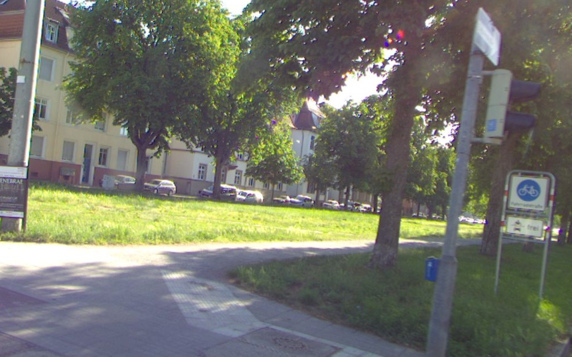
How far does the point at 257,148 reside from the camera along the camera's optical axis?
5092 centimetres

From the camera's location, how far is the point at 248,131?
43817mm

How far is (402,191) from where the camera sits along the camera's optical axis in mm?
12173

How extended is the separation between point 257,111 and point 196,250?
3231cm

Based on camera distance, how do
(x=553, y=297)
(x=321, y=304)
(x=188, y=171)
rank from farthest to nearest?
1. (x=188, y=171)
2. (x=553, y=297)
3. (x=321, y=304)

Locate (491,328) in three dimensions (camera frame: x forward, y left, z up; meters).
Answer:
(7.76, -2.48, -1.78)

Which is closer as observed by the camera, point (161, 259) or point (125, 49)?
point (161, 259)

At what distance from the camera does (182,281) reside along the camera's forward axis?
8363 millimetres

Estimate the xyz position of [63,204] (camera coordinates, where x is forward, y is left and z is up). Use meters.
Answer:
(20.85, 8.18, -0.92)

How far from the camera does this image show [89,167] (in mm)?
54708

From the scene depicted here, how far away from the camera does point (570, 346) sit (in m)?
8.78

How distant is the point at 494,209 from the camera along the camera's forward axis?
72.6 feet

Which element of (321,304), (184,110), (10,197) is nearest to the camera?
(321,304)

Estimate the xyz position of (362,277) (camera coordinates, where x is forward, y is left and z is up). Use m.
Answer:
(11.02, -1.34, -1.72)

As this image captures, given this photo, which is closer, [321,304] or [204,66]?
[321,304]

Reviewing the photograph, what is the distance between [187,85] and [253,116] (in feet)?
24.6

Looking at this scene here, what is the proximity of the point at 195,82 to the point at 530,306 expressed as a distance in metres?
29.5

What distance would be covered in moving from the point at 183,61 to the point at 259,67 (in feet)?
85.5

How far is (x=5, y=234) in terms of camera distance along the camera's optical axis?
9.67m

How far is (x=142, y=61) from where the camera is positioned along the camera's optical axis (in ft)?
135

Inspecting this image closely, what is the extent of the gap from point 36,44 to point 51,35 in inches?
1713

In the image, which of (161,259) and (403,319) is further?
(161,259)

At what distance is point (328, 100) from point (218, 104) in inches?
1260
